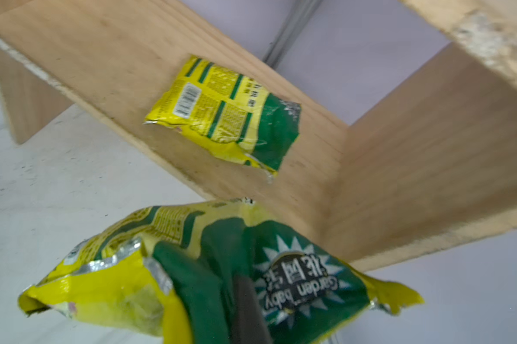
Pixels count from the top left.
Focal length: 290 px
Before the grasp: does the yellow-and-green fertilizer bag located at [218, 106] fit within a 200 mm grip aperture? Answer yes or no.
Yes.
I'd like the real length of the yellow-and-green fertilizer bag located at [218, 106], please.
124 mm.
